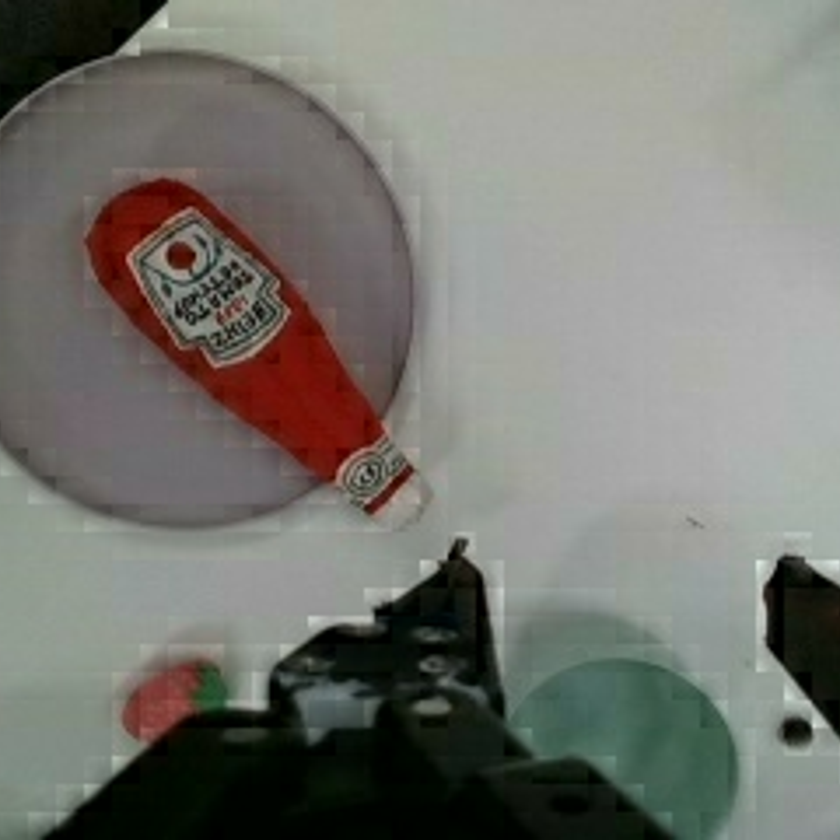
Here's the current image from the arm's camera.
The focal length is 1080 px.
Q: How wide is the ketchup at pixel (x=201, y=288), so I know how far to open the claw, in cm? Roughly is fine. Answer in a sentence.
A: Measured across, the ketchup at pixel (x=201, y=288) comes to 6 centimetres.
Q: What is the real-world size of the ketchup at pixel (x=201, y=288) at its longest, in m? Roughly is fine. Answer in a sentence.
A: In real life, the ketchup at pixel (x=201, y=288) is about 0.22 metres long.
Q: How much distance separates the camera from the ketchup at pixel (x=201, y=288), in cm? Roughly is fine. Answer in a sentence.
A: The range from the camera to the ketchup at pixel (x=201, y=288) is 53 centimetres.
